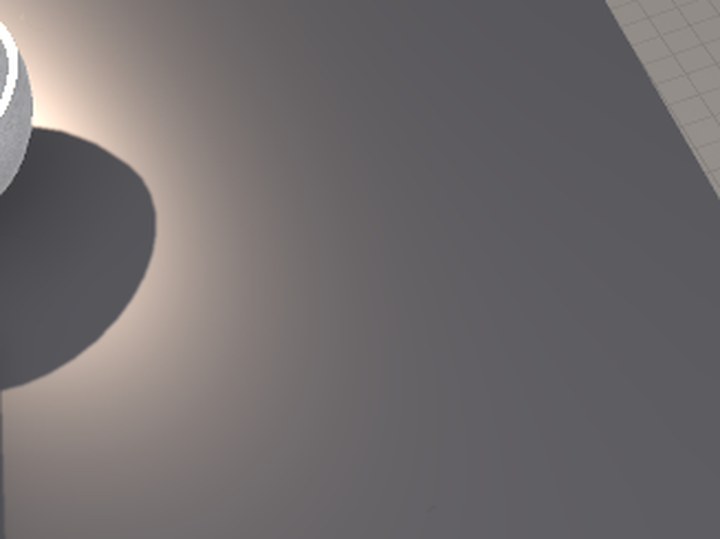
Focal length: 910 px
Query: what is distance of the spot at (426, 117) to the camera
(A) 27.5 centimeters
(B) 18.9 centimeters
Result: A
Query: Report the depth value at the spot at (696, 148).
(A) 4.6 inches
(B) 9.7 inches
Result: B
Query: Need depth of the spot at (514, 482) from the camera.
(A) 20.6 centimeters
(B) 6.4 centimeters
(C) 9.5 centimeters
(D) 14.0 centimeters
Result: A
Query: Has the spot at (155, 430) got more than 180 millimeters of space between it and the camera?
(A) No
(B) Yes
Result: B
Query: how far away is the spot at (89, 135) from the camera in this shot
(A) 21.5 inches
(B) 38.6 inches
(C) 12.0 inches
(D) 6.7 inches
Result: C
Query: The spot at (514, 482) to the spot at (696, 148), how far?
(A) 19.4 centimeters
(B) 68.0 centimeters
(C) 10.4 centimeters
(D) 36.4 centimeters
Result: C
